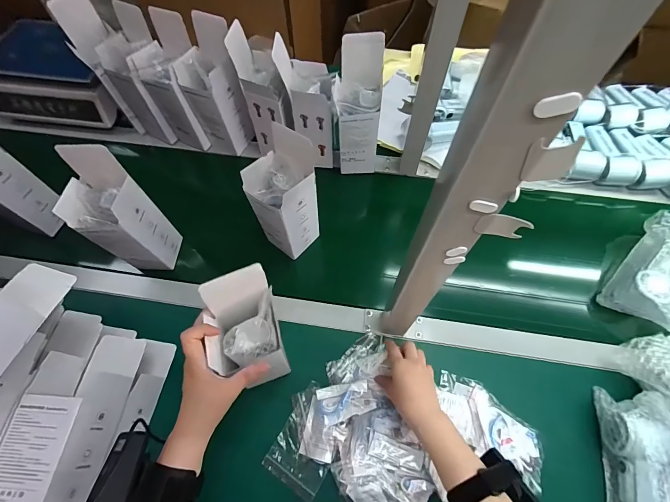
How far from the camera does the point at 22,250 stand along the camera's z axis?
2.374ft

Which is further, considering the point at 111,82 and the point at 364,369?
the point at 111,82

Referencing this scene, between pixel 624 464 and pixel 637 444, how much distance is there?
0.122 feet

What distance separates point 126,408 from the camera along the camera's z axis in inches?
17.88

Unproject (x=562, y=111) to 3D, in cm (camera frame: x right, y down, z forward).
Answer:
(10.2, -6.2, 14.9)

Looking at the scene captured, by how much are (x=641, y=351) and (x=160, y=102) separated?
3.015 feet

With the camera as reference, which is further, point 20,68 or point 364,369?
point 20,68

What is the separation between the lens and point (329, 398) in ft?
1.62

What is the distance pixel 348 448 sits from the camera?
1.502 feet

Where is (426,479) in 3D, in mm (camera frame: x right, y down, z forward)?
(120, 299, 435)

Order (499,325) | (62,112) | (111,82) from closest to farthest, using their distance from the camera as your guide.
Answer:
(499,325)
(111,82)
(62,112)

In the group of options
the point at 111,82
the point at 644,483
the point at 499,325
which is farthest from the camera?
the point at 111,82

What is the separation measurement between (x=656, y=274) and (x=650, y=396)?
0.654 feet

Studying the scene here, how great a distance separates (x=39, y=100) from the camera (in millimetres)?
732

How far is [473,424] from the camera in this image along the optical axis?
47.7 centimetres

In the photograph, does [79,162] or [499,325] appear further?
[499,325]

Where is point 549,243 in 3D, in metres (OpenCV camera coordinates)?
(0.587, -0.021, 0.912)

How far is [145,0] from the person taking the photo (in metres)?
0.80

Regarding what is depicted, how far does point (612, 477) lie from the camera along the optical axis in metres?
0.46

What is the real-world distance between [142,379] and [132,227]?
226 millimetres

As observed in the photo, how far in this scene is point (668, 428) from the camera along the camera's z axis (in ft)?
1.42

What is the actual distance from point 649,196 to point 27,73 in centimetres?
131.5

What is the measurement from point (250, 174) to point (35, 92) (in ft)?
1.99
